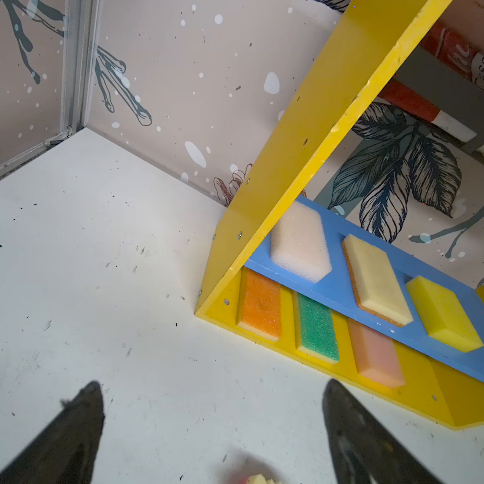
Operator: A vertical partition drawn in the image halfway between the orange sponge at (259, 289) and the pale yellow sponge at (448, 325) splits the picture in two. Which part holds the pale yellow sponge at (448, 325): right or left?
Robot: right
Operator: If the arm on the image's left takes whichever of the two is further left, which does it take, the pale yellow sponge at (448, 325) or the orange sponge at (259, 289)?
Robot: the orange sponge
